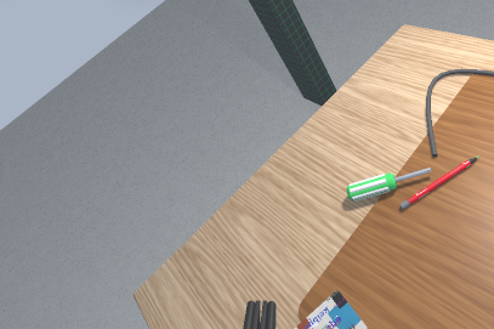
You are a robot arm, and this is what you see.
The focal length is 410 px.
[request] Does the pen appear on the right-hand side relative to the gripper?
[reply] Yes
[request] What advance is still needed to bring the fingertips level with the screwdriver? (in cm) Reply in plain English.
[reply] 33.4 centimeters.
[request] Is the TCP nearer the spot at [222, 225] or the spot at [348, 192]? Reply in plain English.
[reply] The spot at [348, 192] is nearer.
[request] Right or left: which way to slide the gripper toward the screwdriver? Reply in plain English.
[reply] Easy: right.
